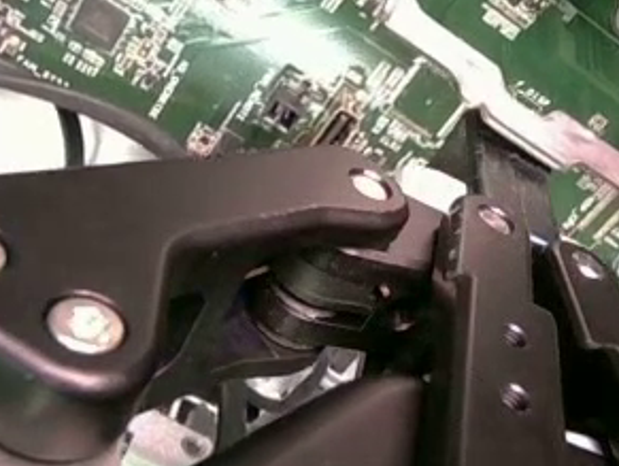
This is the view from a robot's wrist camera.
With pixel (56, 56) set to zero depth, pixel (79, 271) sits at -12.8 cm.
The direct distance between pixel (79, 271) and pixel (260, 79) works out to 13.2 cm.
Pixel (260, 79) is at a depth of 20.6 cm.
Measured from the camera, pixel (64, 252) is 8.2 cm away.
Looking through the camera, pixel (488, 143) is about 15.6 cm away.
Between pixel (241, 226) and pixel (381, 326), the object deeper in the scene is pixel (381, 326).
